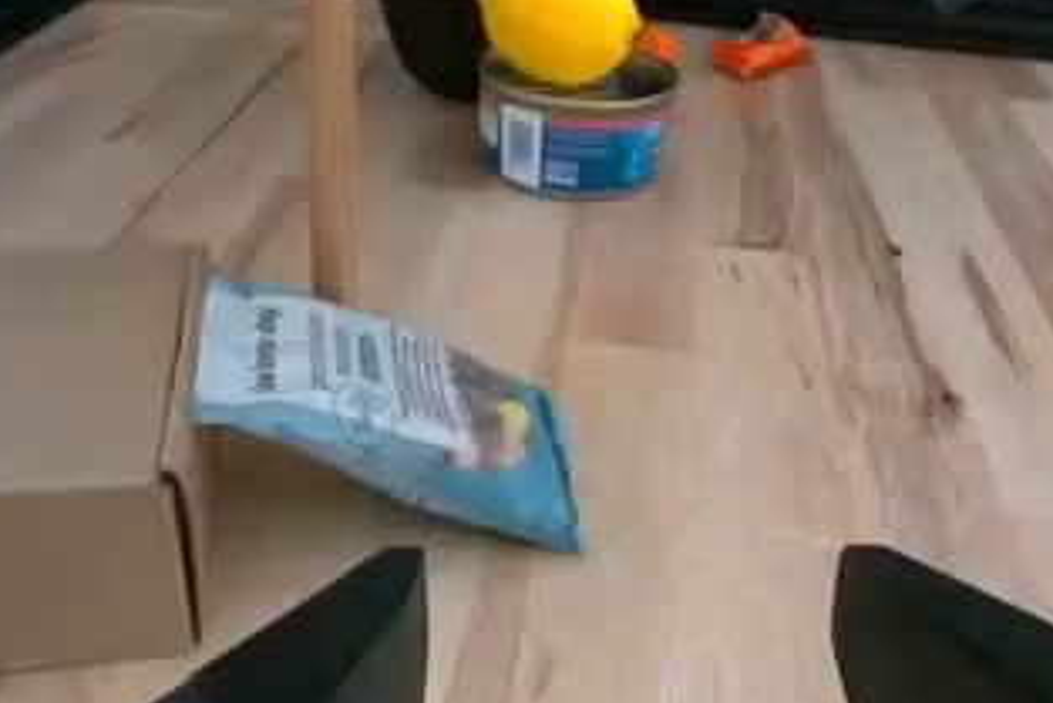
For the yellow lemon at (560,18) to reach the packet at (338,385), which vertical direction in the image does it need to move?
Down.

in this photo, which way does the packet have to slide to end up at the yellow lemon: right or left?
Right.

Relative to the yellow lemon, is the packet farther from or closer to the camera?
Closer.

